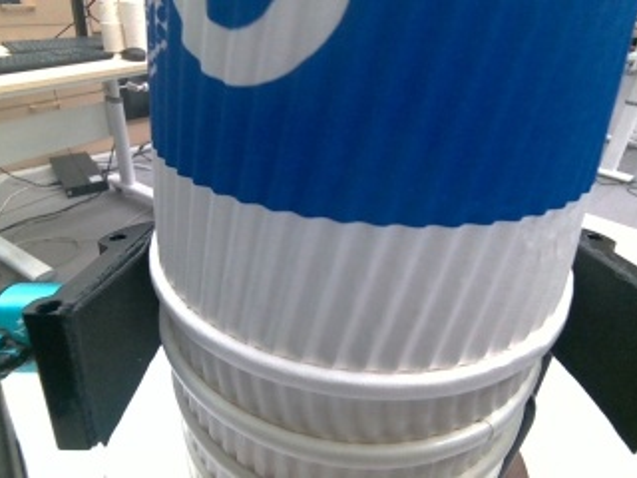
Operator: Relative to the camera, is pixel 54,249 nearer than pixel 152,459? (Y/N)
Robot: N.
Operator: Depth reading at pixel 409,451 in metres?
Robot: 0.06
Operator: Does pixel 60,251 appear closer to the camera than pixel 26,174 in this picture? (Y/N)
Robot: Y.
